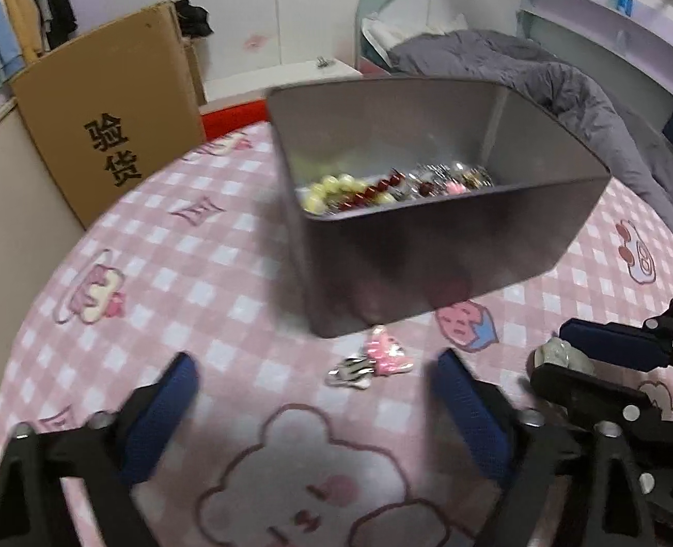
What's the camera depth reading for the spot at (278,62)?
about 1216 millimeters
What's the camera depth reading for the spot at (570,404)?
about 88 millimeters
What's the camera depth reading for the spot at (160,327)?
about 129 millimeters
